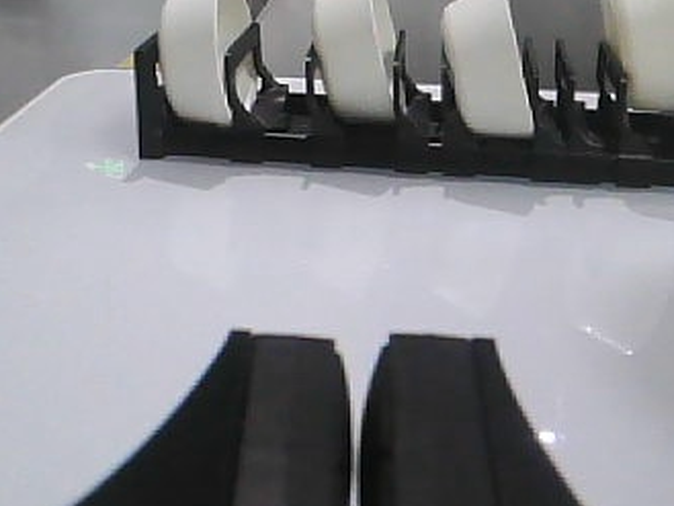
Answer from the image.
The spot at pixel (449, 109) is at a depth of 71.6 centimetres.
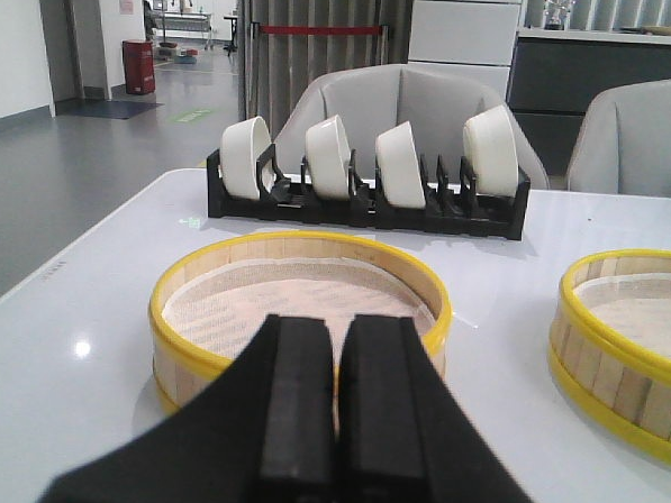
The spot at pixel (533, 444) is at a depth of 37.3 centimetres.
